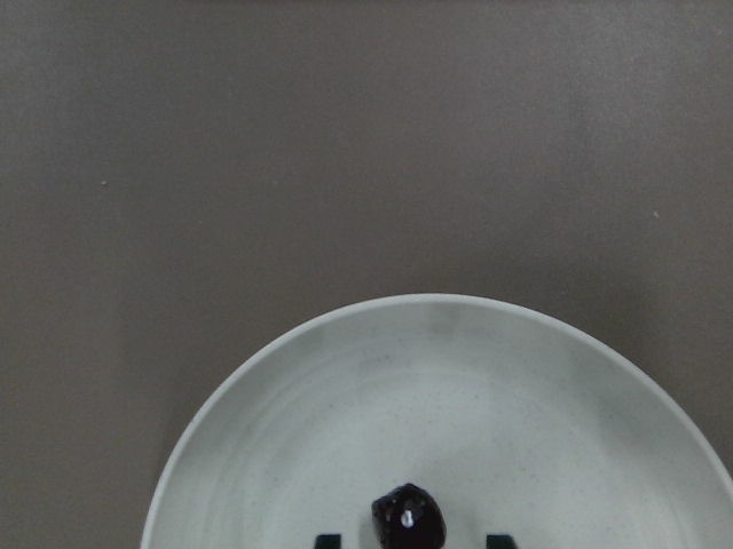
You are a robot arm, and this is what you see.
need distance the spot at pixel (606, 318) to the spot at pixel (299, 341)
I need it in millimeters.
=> 113 mm
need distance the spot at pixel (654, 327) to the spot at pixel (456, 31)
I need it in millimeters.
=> 140 mm
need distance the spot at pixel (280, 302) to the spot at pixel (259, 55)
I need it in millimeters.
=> 108 mm
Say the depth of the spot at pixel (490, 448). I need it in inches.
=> 7.6 in
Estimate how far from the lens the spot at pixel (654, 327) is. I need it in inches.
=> 7.6 in
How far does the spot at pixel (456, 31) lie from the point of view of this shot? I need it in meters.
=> 0.217 m
